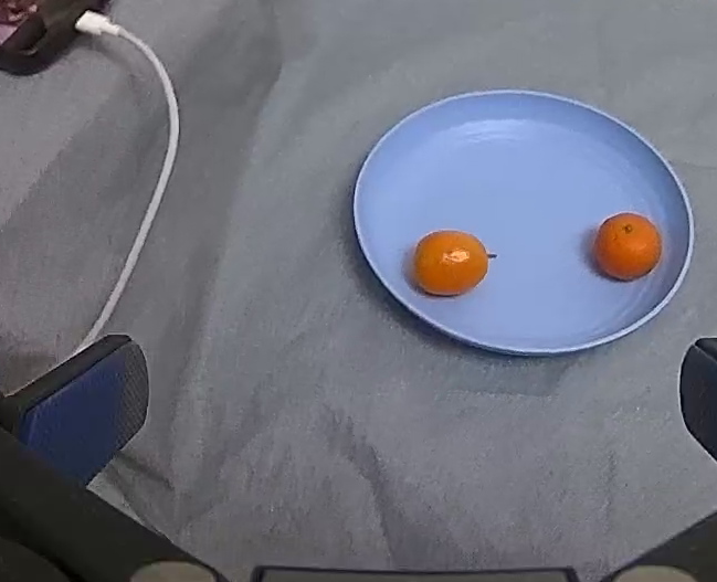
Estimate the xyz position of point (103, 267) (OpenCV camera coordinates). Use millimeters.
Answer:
(-111, -8, 346)

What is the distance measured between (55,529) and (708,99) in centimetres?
55.1

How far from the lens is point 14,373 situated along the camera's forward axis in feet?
1.032

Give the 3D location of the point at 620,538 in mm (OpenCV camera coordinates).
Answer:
(118, 119, 359)

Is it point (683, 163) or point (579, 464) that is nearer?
point (579, 464)

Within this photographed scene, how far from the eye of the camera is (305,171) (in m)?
0.496

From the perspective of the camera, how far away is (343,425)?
1.310 ft

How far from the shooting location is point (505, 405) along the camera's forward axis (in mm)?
402

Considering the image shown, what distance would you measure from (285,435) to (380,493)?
0.179 ft

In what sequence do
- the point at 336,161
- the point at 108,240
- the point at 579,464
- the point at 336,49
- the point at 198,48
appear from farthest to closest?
the point at 336,49, the point at 336,161, the point at 198,48, the point at 579,464, the point at 108,240

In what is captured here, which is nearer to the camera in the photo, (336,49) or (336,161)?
(336,161)

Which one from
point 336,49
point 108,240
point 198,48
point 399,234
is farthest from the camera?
point 336,49

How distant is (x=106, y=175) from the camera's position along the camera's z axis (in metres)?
0.352

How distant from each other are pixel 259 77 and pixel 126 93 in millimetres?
156

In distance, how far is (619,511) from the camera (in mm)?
366

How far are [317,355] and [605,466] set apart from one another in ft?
0.508

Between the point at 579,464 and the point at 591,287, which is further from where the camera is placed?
the point at 591,287

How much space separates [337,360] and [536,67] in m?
0.266

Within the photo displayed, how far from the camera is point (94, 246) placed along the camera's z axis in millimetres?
344

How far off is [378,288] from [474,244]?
5.8 centimetres

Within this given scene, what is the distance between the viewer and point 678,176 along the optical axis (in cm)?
48.7

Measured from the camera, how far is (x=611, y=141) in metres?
0.482

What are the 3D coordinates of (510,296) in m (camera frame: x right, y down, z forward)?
(0.081, 0.004, 0.435)
